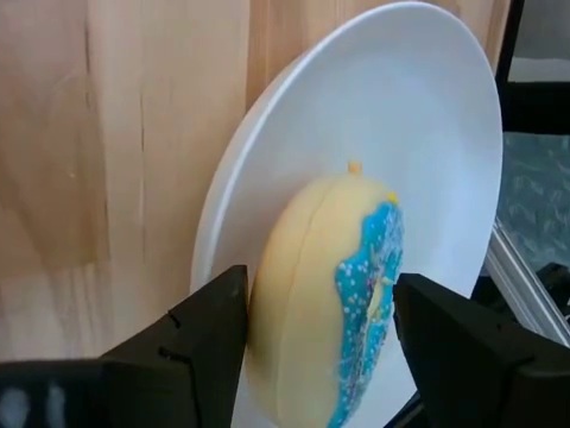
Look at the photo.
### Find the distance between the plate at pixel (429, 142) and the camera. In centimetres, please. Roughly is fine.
I'd estimate 19 cm.

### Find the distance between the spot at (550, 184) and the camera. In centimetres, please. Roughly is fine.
That's 171 cm.

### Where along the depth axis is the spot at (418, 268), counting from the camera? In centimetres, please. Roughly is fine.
Somewhere near 21 cm.

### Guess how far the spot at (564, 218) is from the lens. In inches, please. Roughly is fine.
Roughly 68 in.

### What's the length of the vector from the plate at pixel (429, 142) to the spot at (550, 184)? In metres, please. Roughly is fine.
Roughly 1.90 m in a straight line.

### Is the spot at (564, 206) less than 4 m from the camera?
Yes

